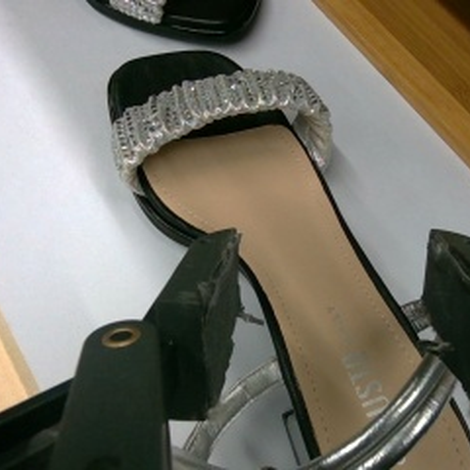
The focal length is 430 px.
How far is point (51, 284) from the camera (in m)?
0.185
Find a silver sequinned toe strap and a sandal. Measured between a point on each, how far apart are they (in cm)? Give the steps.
Silver sequinned toe strap: at (214, 98), depth ≈ 17.8 cm
Sandal: at (216, 20), depth ≈ 24.9 cm
Offset in the image plane ≈ 7.0 cm
Depth offset = 24.9 - 17.8 = 7.1 cm
Straight-line distance = sqrt(offset in the image plane^2 + depth offset^2) = sqrt(7.0^2 + 7.1^2) = 10.0 cm
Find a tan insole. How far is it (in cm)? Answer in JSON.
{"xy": [234, 181], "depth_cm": 20.1}
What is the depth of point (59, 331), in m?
0.178
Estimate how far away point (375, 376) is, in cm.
14.3
